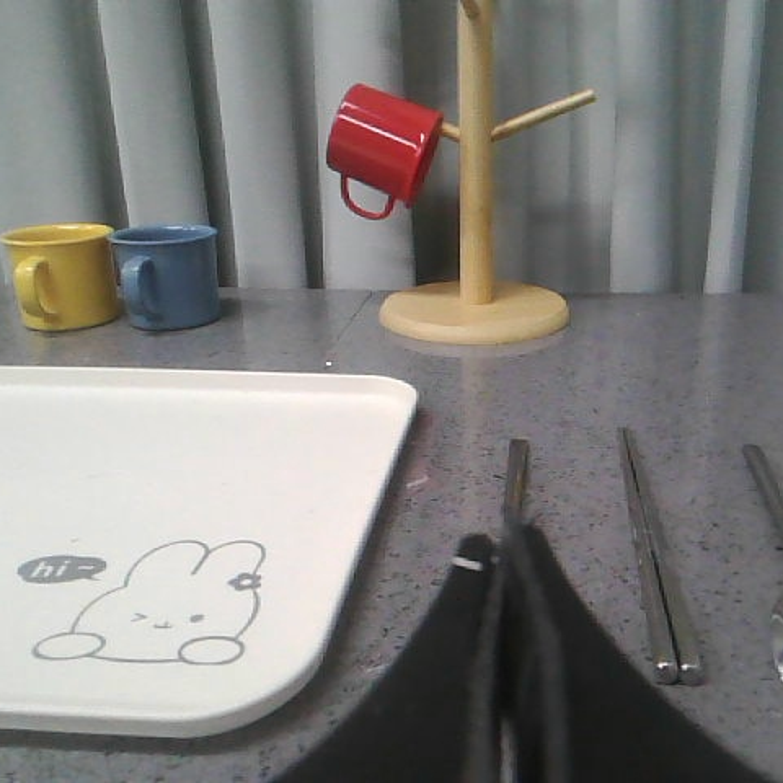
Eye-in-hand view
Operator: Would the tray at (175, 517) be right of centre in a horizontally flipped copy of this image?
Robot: Yes.
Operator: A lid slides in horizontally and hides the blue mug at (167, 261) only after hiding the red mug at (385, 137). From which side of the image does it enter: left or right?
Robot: Right.
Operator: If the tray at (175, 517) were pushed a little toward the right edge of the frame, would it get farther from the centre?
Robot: No.
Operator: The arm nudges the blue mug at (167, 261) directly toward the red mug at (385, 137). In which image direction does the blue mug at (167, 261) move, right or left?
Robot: Right.
